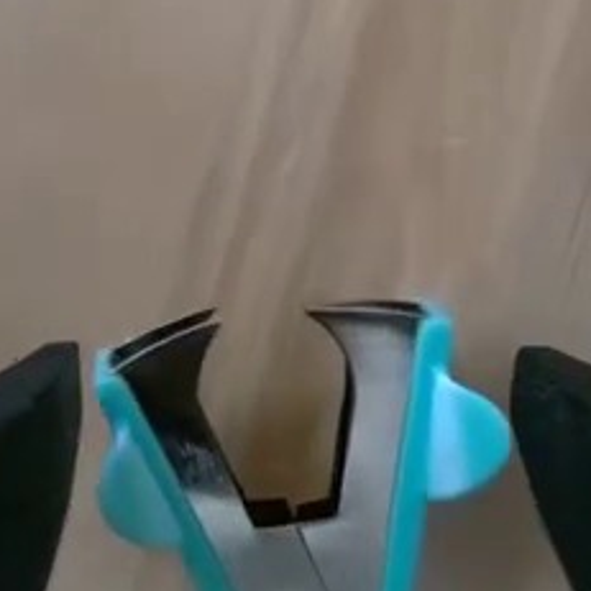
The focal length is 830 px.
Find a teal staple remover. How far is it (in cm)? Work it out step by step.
Location: (300, 569)
Edges: (107, 519), (462, 494)
Size in the image = sqrt((462 - 107)**2 + (519 - 494)**2) = 356 px
Physical size ~ 4.1 cm
Distance = focal length * physical size / size in the image = 830 * 4.1 / 356 = 9.6 cm
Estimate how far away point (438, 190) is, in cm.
12.0
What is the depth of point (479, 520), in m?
0.119
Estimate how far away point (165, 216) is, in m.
0.118
